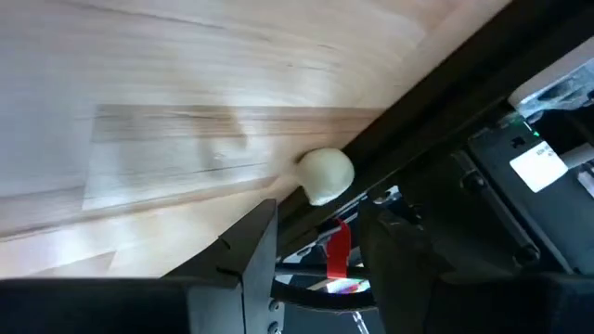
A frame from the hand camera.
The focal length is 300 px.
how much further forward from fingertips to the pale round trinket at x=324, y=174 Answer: 14 mm.
